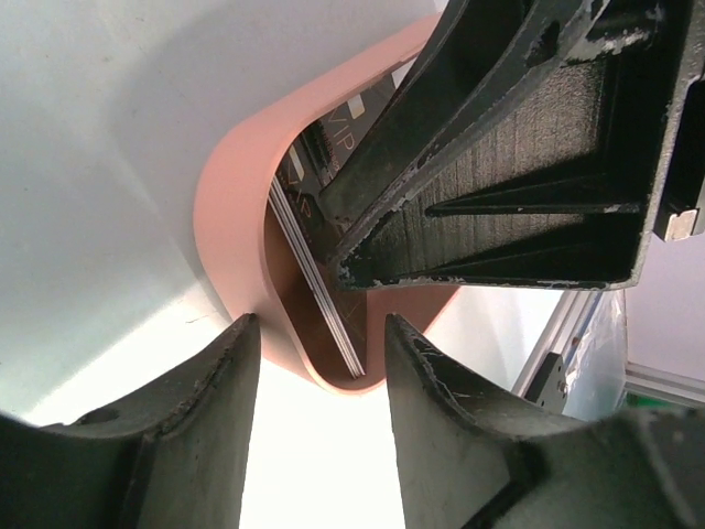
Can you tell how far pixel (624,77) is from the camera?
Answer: Approx. 4.0 in
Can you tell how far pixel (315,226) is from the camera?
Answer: Approx. 6.6 in
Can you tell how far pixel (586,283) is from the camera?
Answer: Approx. 5.0 in
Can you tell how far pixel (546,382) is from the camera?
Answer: Approx. 16.2 in
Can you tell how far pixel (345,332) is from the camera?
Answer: Approx. 6.6 in
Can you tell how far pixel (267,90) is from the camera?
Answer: Approx. 6.7 in
